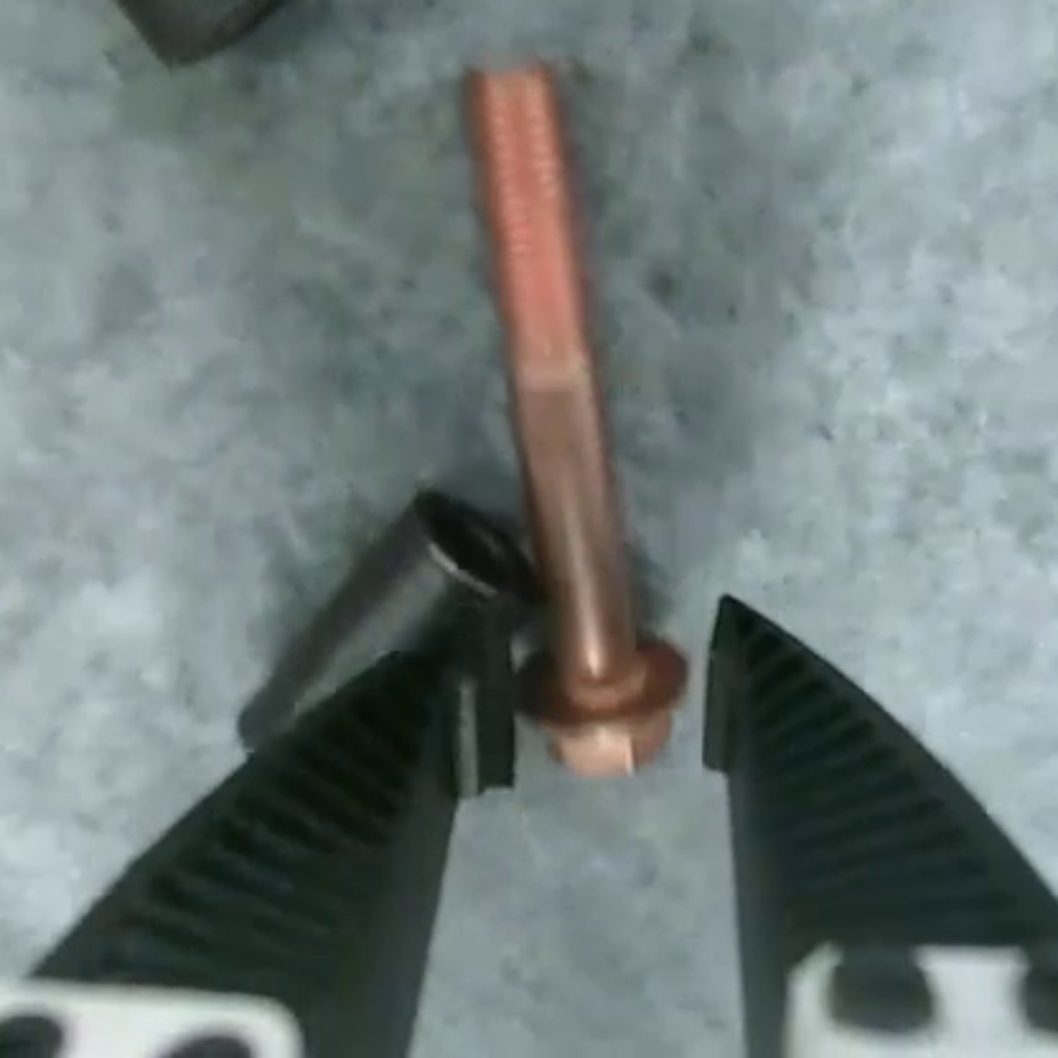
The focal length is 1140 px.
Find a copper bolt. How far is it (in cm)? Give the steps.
Position in the image: (550, 347)
Endpoints: (541, 65), (614, 773)
Span in the image = √((614 − 541)² + (773 − 65)²) = 712 px
Physical span ≈ 7.6 cm
Depth = focal length × physical span / span in the image = 1140 × 7.6 / 712 = 12.2 cm
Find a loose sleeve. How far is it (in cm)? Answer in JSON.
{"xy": [372, 614], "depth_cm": 11.9}
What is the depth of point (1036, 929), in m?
0.080
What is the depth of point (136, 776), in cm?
15.2
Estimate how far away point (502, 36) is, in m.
0.117
